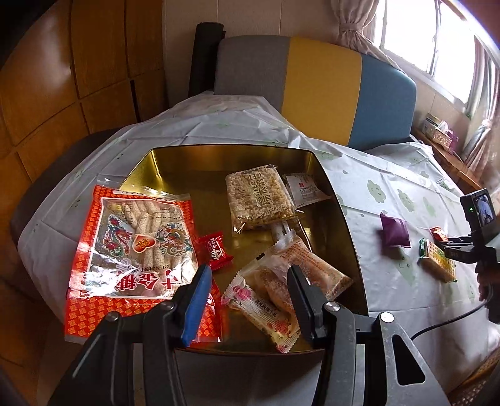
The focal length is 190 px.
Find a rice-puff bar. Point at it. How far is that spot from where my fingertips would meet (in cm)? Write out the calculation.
Where the fingertips would meet: at (248, 268), depth ~ 13.1 cm
Rice-puff bar: at (259, 195), depth ~ 23.5 cm
Ahead = object depth - fingertip depth = 23.5 - 13.1 = 10.4 cm
Right of the fingertips ~ 1.4 cm
Down from the fingertips ~ -6.2 cm
Straight-line distance = sqrt(ahead**2 + right**2 + down**2) = sqrt(10.4**2 + 1.4**2 + (-6.2)**2) = 12.2 cm
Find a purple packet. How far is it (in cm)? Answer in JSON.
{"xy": [394, 233], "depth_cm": 21.9}
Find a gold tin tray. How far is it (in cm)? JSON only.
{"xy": [200, 162], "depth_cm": 31.0}
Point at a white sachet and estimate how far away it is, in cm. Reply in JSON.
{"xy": [305, 189], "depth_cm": 25.0}
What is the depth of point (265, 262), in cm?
18.2
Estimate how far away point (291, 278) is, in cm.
10.6
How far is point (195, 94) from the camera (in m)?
0.937
